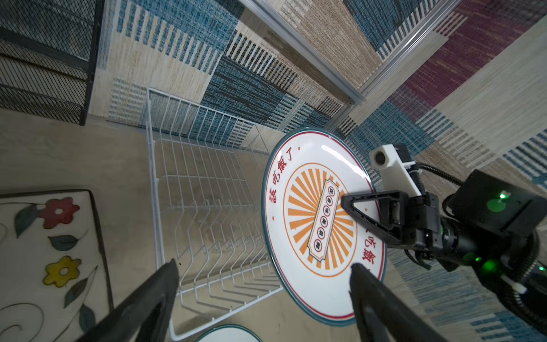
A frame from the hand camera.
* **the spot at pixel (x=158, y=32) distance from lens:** 0.40 meters
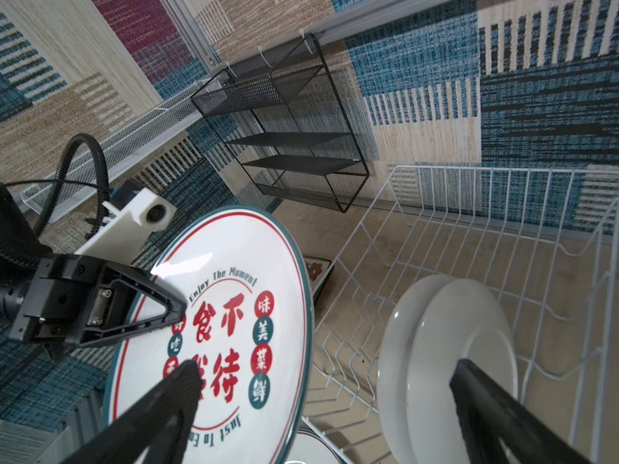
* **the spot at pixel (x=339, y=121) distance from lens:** 0.61 meters
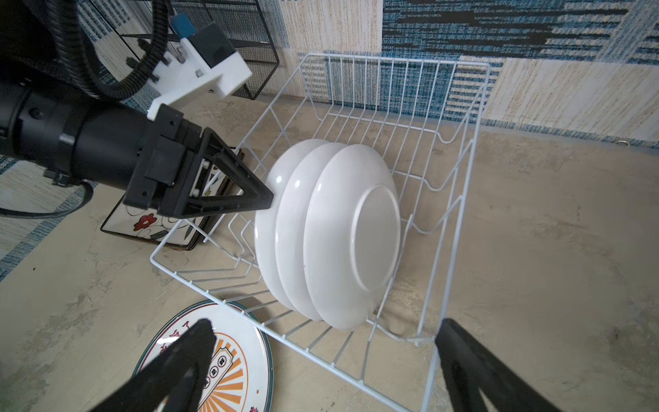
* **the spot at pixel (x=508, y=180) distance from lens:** 0.38 meters
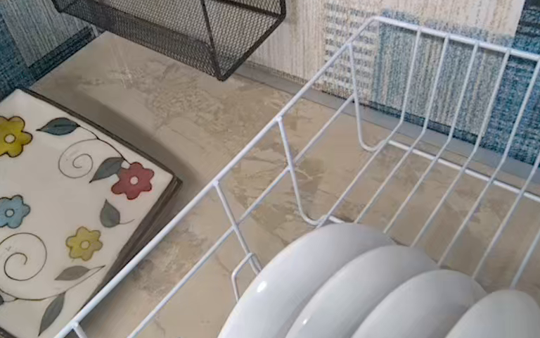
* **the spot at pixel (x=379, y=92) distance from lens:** 0.59 meters
